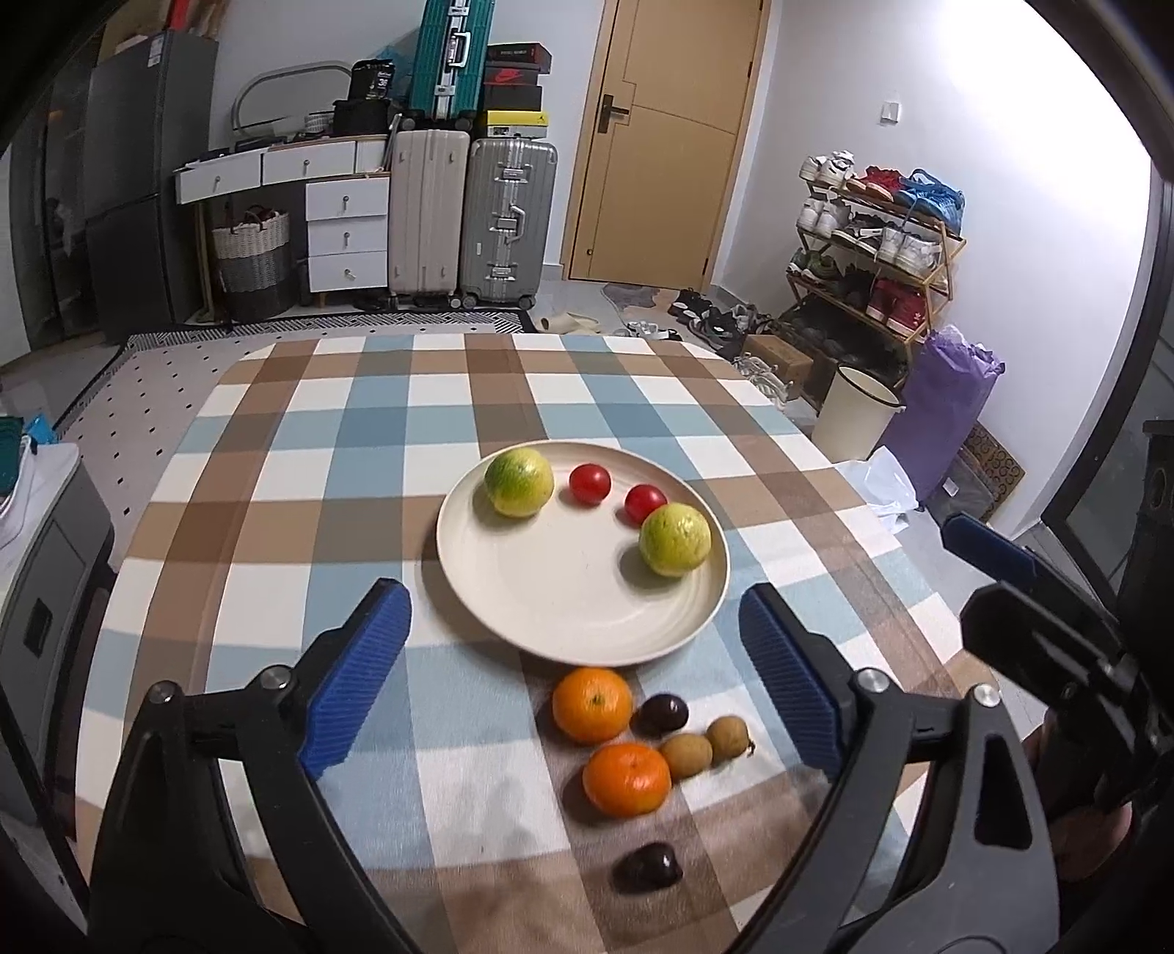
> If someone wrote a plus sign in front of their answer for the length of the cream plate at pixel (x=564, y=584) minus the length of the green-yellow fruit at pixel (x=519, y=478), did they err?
no
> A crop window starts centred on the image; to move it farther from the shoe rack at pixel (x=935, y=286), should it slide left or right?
left
